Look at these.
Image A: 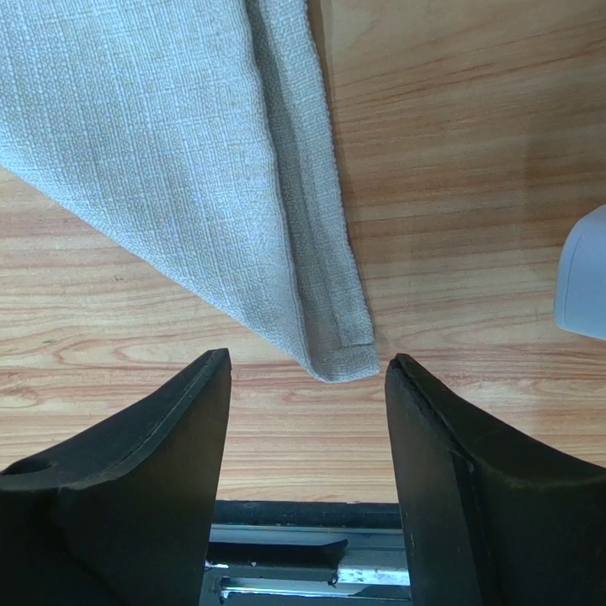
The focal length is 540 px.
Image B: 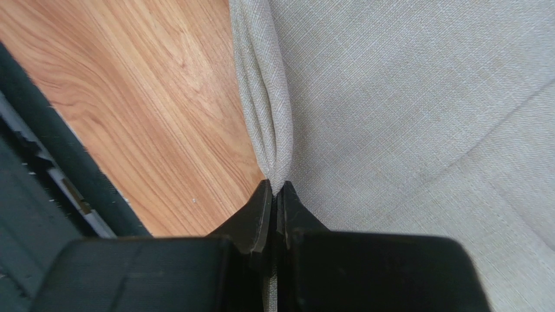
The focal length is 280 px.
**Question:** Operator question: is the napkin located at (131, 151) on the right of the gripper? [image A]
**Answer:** Nope.

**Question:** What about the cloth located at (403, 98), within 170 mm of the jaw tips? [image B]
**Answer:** Yep.

